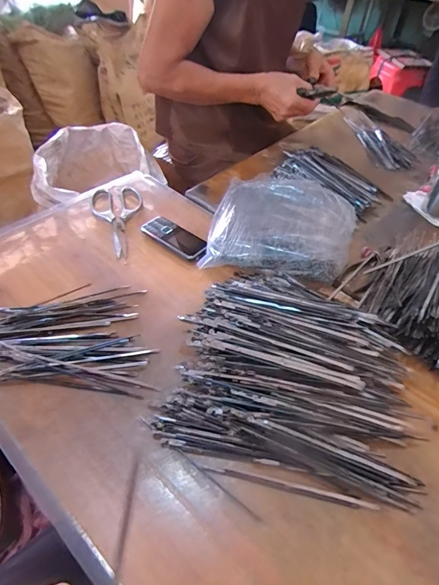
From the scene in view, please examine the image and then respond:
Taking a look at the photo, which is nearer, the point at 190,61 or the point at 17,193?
the point at 190,61

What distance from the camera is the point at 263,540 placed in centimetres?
35.7

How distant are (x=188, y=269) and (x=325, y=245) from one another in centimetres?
22.4

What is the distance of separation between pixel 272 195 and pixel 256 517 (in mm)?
488

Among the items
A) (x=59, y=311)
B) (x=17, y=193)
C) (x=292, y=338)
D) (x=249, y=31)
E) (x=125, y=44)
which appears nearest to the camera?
(x=292, y=338)

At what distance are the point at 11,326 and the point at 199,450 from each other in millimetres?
310

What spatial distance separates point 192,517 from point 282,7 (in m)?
0.968

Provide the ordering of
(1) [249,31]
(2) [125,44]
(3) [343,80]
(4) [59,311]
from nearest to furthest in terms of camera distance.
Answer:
(4) [59,311] < (1) [249,31] < (3) [343,80] < (2) [125,44]

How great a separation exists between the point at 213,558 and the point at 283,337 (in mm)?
234

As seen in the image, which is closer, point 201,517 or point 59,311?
point 201,517

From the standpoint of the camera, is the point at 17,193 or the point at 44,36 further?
the point at 44,36

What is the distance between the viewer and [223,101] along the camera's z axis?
2.654ft

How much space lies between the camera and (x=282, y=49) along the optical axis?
87.5 cm

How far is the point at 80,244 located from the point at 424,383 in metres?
0.580

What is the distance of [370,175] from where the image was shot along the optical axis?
834 millimetres

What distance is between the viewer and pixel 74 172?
1.060m

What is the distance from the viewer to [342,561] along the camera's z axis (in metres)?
0.346

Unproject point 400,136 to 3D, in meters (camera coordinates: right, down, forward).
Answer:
(0.488, -0.420, 0.977)

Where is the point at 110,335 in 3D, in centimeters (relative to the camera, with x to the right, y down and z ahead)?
(-15.2, 6.1, 50.9)

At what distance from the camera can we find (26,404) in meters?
0.435

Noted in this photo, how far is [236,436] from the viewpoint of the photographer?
0.404m

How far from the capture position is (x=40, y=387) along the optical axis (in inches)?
17.73

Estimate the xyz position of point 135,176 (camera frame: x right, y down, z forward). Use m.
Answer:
(-0.185, -0.255, 0.799)
